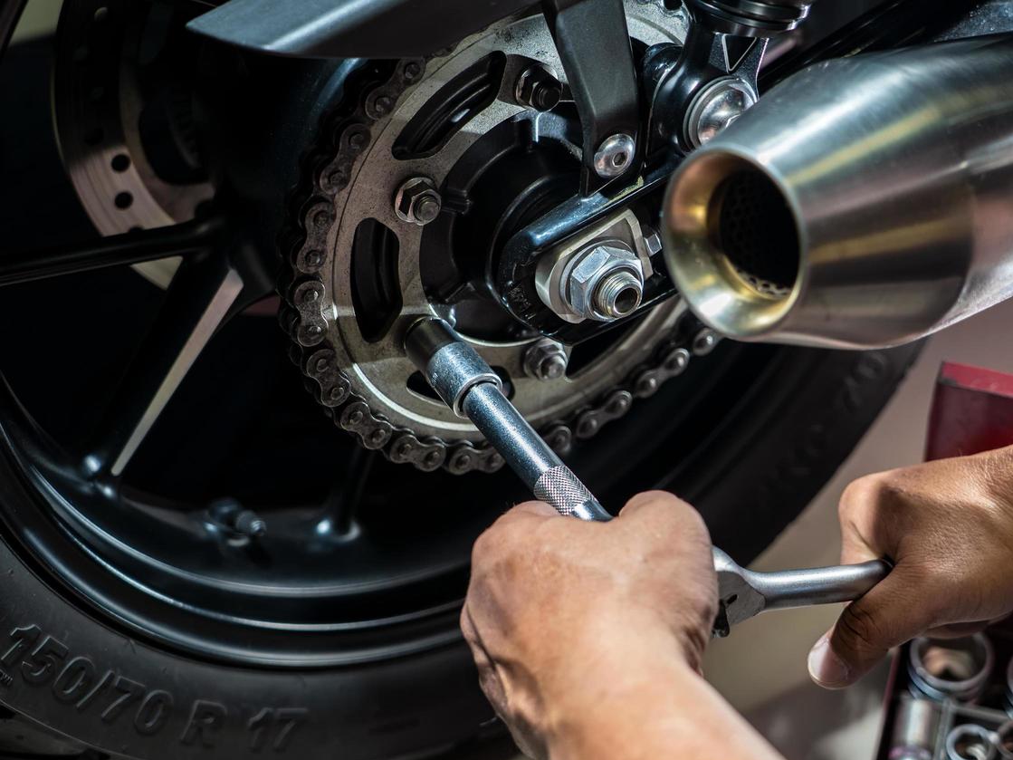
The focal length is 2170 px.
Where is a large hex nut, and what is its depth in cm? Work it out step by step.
Pixel: (599, 275)
Edge pixels: (574, 311), (628, 246)
Apparent span = √((628 − 574)² + (311 − 246)²) = 85 px
Actual span ≈ 3.8 cm
Depth = focal length × actual span / apparent span = 2170 × 3.8 / 85 = 97.0 cm
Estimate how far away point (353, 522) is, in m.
1.149
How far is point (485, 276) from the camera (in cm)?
103.4
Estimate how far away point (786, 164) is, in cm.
74.8
